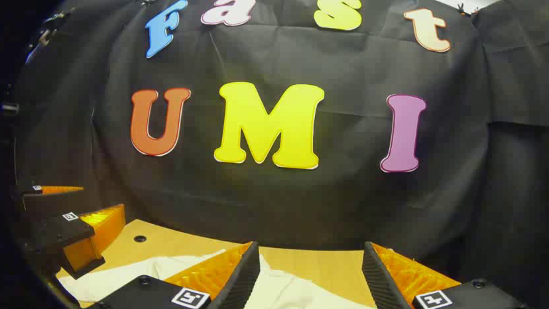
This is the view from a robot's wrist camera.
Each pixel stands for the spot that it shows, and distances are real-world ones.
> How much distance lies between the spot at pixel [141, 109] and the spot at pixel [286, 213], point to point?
0.79m
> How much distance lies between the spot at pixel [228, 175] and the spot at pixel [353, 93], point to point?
0.56m
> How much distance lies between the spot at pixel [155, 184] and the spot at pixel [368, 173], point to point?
0.86m
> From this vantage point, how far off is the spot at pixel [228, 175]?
0.76m
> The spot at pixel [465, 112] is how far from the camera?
0.58m
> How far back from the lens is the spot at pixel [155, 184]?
0.80m
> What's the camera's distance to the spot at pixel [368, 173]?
0.69m
